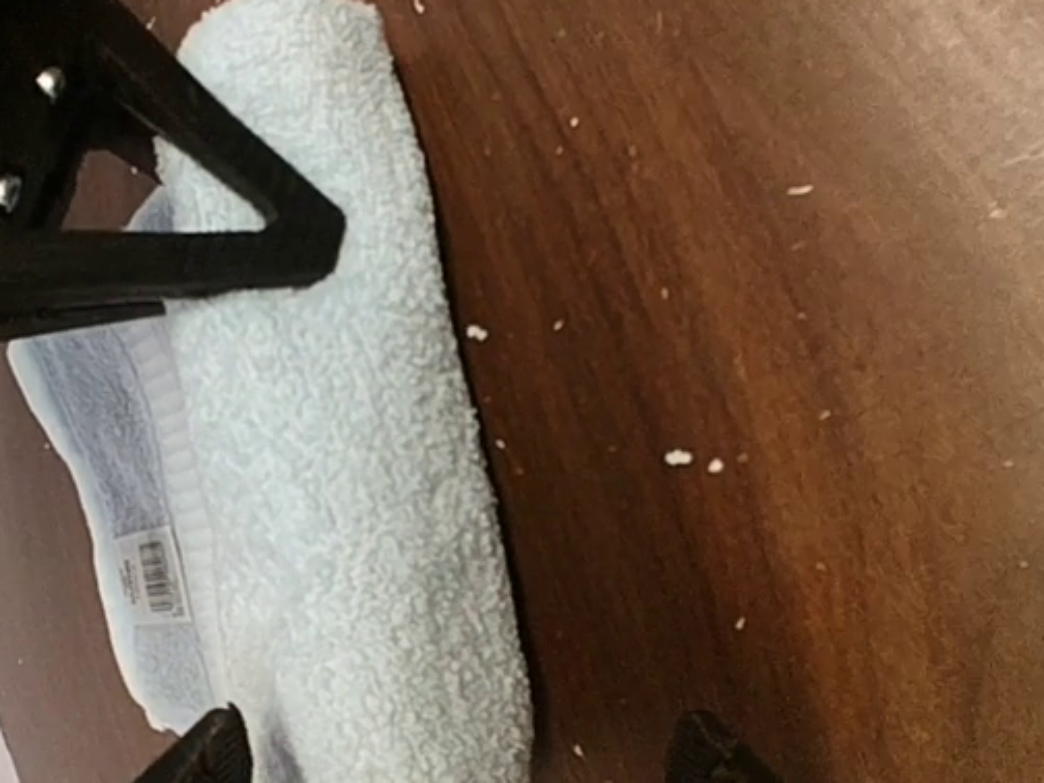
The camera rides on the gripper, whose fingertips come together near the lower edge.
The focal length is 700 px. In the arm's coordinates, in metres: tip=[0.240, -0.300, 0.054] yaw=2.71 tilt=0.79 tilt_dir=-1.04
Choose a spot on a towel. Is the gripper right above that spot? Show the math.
Towel: at (338, 562)
Where the gripper would land: (607, 660)
Gap right in the image ≈ -0.030 m
Gap up in the image ≈ 0.025 m
Image right, in the arm's axes = (cos(yaw), sin(yaw)) = (cos(2.71), sin(2.71)) = (-0.908, 0.418)
Image up, in the arm's axes = (-sin(yaw), cos(yaw)) = (-0.418, -0.908)
Move = gap right * image right + gap up * image up = -0.030 * (-0.908, 0.418) + 0.025 * (-0.418, -0.908) = (0.017, -0.035) m
New position = tip + move = (0.240, -0.300) + (0.017, -0.035) = (0.257, -0.335) m
Length of the move = sqrt(0.017^2 + (-0.035)^2) = 0.039 m
Lined up (within 0.02 m)? 0.039 >= 0.02, so no
